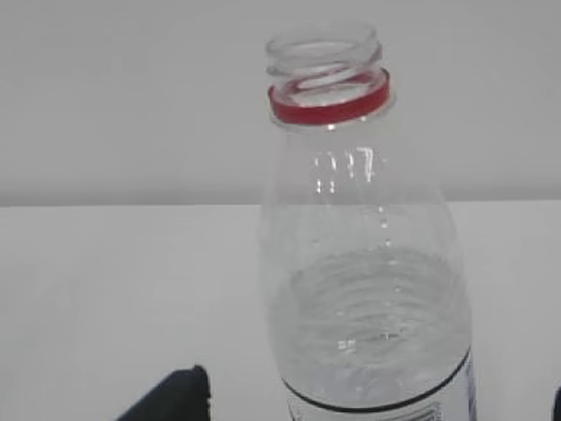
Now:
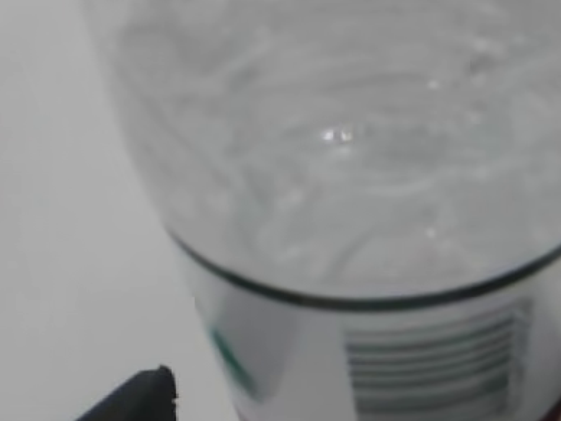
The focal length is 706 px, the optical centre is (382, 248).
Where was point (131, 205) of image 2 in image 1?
hidden
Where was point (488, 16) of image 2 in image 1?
[423, 221]
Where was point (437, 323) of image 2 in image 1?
[403, 414]
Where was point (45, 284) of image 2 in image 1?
out of view
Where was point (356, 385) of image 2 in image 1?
out of view
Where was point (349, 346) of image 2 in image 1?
out of view
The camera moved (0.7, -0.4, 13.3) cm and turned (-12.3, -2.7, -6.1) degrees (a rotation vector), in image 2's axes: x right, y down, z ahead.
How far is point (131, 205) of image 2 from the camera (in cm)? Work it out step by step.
Same point in image 1: hidden, so can't triangulate
Depth by eye ≈ 28.4 cm
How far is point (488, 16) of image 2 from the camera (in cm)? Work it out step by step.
Same point in image 1: (423, 221)
Lens distortion: small
Corrected for the turn = (423, 221) rotated by (12.3, 2.7, 6.1) degrees = (469, 72)
Shift in y = 72 - 16 = 56 px
Pixels from centre = 72 - 248 = -176 px
Depth = (focal length · move down - pixels from centre · move ahead) / shift = (706 · (-0.4) - (-176) · 13.3) / 56 = (-282.4 - (-2340.8)) / 56 = 2058.4 / 56 = 36.8 cm
